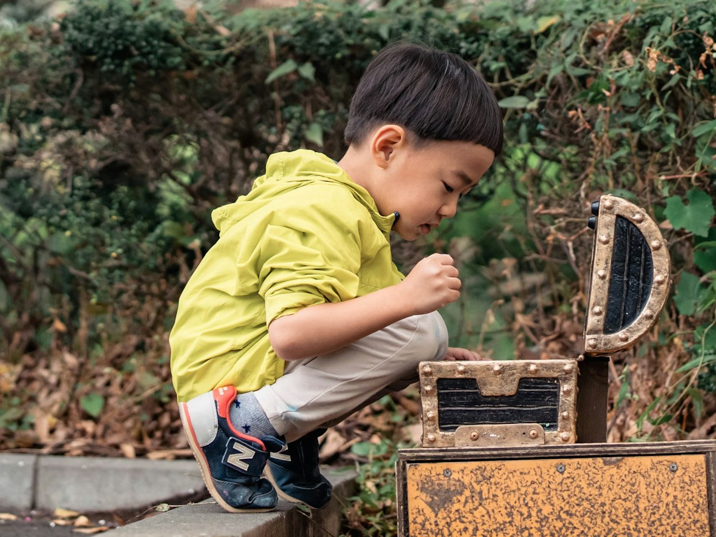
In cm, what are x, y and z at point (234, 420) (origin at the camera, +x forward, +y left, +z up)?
(365, 28, -34)

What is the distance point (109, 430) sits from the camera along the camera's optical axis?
5.70 m

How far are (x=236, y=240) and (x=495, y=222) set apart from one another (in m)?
1.88

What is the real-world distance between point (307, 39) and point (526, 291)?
1123 mm

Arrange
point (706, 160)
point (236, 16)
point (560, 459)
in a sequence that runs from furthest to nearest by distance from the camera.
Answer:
point (236, 16) > point (706, 160) > point (560, 459)

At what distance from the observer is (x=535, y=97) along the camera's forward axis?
198 inches

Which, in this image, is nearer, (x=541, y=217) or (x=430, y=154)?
(x=430, y=154)

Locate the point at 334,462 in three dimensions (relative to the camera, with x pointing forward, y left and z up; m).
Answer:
(5.07, 0.07, -0.61)

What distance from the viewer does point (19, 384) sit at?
5976 millimetres

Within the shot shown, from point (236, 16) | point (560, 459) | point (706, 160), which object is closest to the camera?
point (560, 459)

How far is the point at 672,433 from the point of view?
4710 mm

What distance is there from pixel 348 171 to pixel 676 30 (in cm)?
143

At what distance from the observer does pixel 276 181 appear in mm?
3743

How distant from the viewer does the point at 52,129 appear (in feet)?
18.9

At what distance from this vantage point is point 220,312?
3750 mm

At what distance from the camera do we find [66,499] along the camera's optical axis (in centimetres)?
541

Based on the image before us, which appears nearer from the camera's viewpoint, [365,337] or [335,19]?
[365,337]

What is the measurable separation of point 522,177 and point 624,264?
1866 millimetres

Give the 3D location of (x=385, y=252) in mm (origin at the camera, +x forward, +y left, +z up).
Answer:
(3732, -64, 38)

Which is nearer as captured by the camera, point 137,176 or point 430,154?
point 430,154

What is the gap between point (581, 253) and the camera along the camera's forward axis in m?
5.00

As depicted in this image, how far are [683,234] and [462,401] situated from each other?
5.49ft

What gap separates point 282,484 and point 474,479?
686 mm
